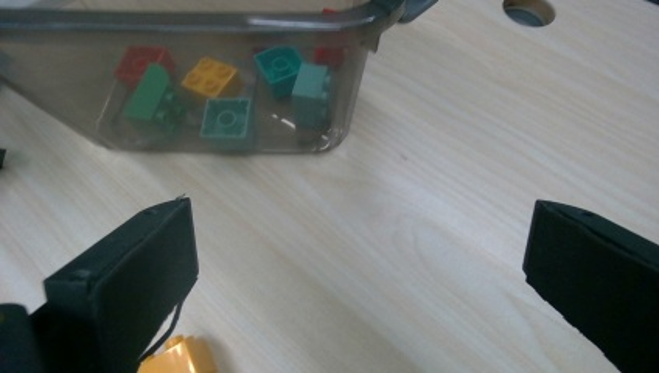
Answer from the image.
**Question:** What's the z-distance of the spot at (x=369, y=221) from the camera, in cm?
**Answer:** 23.3 centimeters.

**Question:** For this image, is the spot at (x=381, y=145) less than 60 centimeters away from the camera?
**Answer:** Yes.

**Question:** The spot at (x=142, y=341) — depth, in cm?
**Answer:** 6.5 centimeters.

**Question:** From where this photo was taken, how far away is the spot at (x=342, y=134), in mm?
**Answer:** 243 millimeters.

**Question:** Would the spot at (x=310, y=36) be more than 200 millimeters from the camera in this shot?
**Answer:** No.

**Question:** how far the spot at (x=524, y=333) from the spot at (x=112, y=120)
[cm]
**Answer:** 28.4 centimeters.

